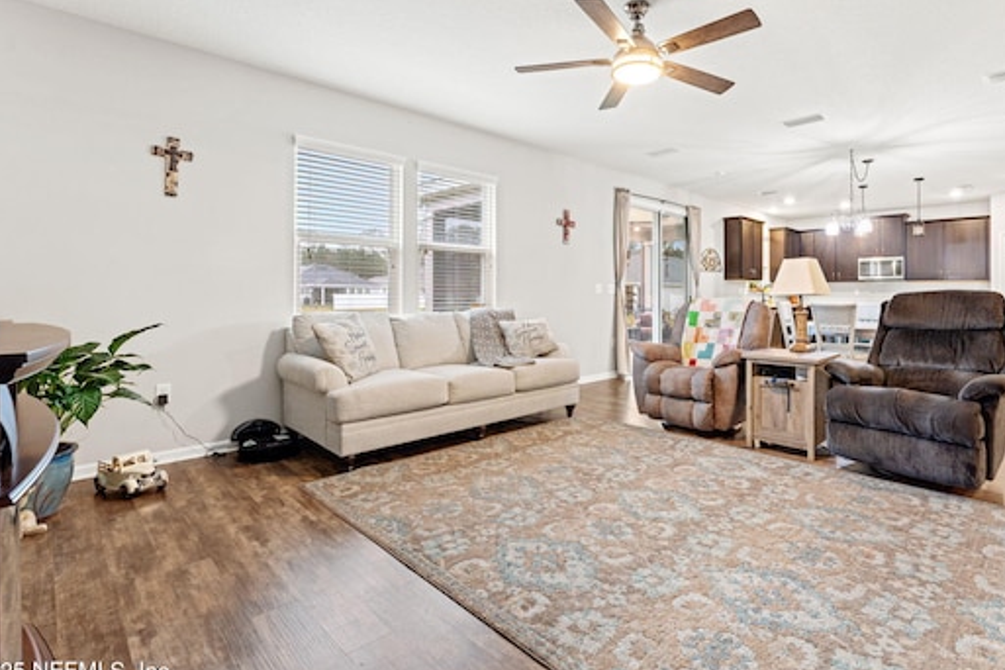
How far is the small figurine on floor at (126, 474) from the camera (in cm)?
292.2
